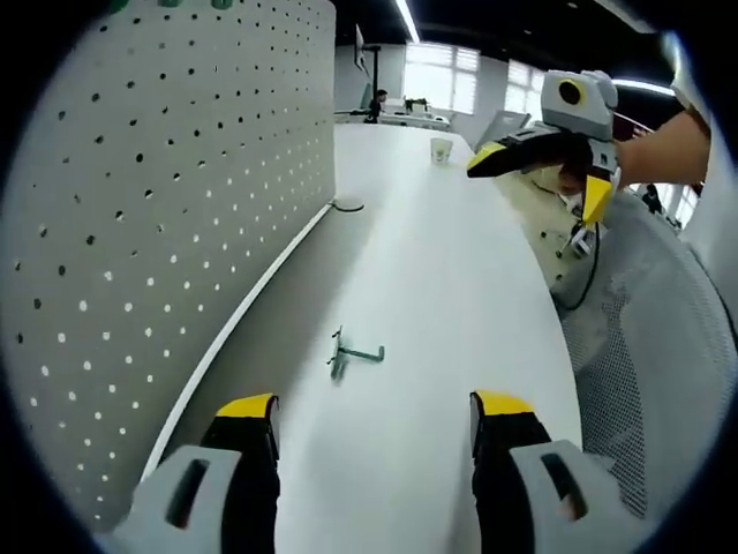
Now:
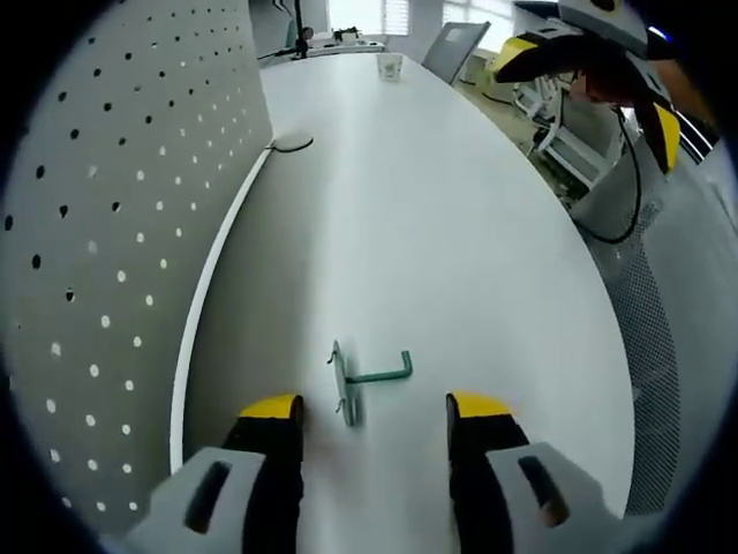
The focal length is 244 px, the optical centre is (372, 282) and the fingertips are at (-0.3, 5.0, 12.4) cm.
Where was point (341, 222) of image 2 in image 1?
[367, 268]
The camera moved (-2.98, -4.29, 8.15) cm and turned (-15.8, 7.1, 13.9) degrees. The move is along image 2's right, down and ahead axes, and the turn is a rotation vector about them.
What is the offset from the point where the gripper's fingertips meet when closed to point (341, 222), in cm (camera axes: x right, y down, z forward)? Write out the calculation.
In image 1: (367, 268)
Lens distortion: too large to triangulate
Depth by eye ≈ 19.0 cm
Right of the camera = (x - centre x) · depth / focal length = (341 - 372) · 19.0 / 244 = -2.4 cm
Down from the camera = (y - centre y) · depth / focal length = (222 - 282) · 19.0 / 244 = -4.7 cm
Offset = (right, down, depth) - fingertips = (-2.4, -4.7, 19.0) - (-0.3, 5.0, 12.4) = (-2.1, -9.7, 6.6) cm
Between the fingers? no
